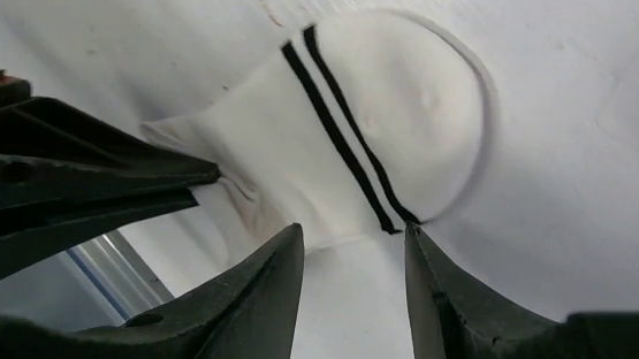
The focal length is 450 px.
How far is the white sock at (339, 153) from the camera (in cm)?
17.7
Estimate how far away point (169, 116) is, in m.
0.223
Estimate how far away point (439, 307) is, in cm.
8.2
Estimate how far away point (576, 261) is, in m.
0.150
